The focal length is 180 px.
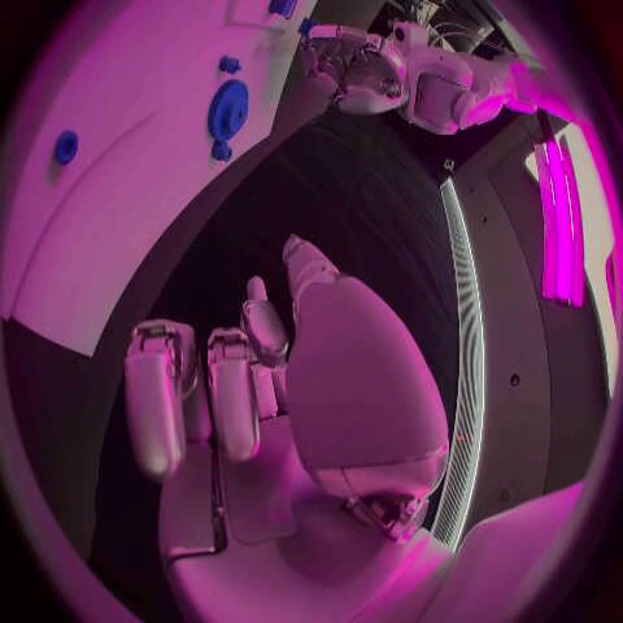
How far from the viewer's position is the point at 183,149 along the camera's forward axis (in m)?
0.118

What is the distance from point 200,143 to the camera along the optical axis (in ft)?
0.439

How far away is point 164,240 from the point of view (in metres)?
0.174

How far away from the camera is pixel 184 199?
165mm

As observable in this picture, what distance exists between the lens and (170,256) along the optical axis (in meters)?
0.204

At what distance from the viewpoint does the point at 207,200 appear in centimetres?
23.3

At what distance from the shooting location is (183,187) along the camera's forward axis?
0.151m

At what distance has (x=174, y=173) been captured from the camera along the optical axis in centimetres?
12.5

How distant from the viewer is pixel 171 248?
7.88 inches
